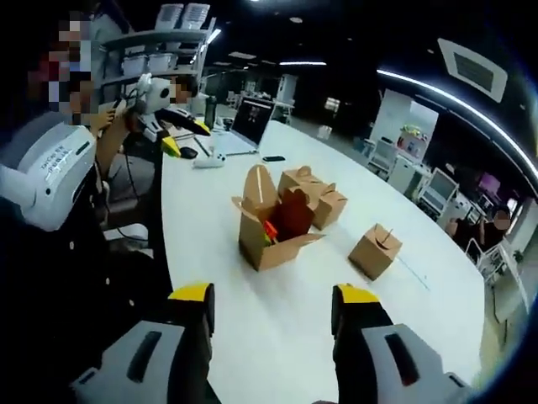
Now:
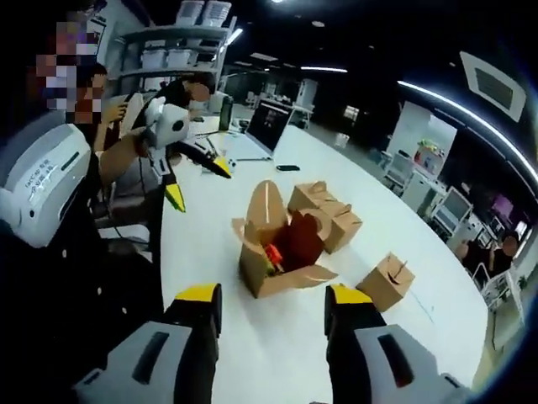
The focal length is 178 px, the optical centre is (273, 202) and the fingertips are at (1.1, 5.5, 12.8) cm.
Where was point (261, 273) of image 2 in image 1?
[259, 247]
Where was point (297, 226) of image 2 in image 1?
[288, 204]
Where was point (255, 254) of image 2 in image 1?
[254, 224]
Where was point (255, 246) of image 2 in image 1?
[253, 216]
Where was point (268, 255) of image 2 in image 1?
[265, 229]
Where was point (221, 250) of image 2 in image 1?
[220, 233]
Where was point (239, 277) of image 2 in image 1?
[239, 254]
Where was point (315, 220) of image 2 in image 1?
[304, 194]
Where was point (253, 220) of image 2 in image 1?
[249, 196]
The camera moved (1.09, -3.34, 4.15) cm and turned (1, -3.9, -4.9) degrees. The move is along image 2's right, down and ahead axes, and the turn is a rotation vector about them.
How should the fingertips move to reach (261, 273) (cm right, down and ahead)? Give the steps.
Match in image 1: (259, 247)
Lens distortion: too large to triangulate
Depth ≈ 24.9 cm
Right of the camera ≈ -1.8 cm
Down from the camera ≈ 10.5 cm
From the fingertips = (right, down, depth) − fingertips = (-1.8, 10.5, 24.9) − (1.1, 5.5, 12.8) = (-2.9, 5.0, 12.1) cm
Is that point where the fingertips would close? no
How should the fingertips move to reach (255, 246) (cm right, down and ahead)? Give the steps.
Match in image 1: (253, 216)
Lens distortion: small
Corrected for the turn = (253, 216) rotated by (-1, 3.9, 4.9) degrees = (264, 218)
Disparity in y = 218 − 246 = -28 px
Pixels from centre = 218 − 202 = 16 px
Depth = (focal length × move down − pixels from centre × move ahead) ÷ disparity = (178 × (-3.34) − 16 × 4.15) ÷ (-28) = (-594.52 − 66.4) ÷ (-28) = -660.92 ÷ (-28) = 23.6 cm
Right of the camera = (x − centre x) × depth ÷ focal length = (255 − 273) × 23.6 ÷ 178 = -2.4 cm
Down from the camera = (y − centre y) × depth ÷ focal length = (246 − 202) × 23.6 ÷ 178 = 5.8 cm
From the fingertips = (right, down, depth) − fingertips = (-2.4, 5.8, 23.6) − (1.1, 5.5, 12.8) = (-3.5, 0.3, 10.8) cm
Is that point where the fingertips would close? no
